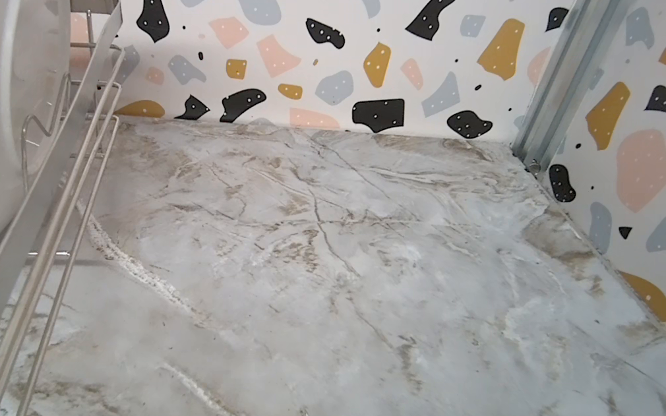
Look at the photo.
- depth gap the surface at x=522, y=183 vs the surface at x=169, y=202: 120 millimetres
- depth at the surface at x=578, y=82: 502 millimetres
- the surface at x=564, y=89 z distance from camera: 510 millimetres
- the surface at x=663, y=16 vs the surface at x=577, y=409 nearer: the surface at x=577, y=409
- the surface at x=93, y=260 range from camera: 261 millimetres
